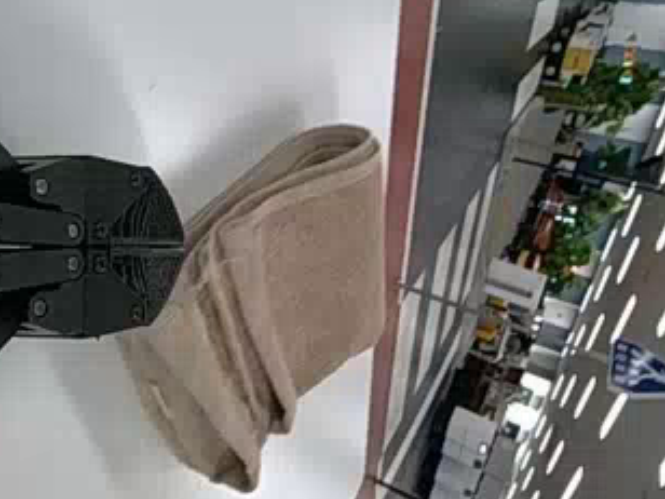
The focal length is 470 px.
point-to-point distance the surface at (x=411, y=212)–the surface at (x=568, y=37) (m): 6.62
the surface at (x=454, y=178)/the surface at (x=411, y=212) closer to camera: surface at (x=411, y=212)
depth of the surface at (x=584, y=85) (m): 7.84
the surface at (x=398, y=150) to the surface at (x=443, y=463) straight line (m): 7.38
